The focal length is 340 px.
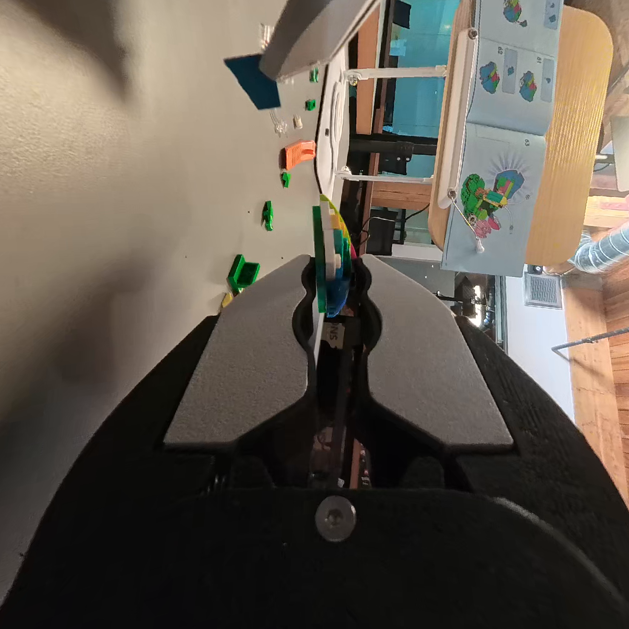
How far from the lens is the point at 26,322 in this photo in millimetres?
75

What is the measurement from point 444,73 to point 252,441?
51.5cm

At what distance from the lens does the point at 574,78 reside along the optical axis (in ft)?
1.334

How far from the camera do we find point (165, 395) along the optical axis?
77 mm

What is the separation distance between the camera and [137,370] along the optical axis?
114 millimetres

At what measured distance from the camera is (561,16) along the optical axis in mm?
385

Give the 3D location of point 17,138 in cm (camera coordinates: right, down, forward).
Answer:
(-5.6, -3.4, 6.6)

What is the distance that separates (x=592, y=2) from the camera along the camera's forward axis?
3.594m

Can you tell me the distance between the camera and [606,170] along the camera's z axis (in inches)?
103.44

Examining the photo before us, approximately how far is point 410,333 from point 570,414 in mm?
4362

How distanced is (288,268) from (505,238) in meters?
0.434

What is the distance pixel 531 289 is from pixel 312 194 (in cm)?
422.9

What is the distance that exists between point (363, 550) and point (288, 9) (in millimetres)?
114

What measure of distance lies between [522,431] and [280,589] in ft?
0.162

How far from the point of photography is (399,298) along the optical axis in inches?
3.95

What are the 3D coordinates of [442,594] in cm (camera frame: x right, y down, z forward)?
(1.6, 3.4, 4.6)

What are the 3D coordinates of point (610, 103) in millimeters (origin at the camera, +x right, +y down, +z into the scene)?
(3238, -2315, 3290)

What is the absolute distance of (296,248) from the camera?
1.052 feet
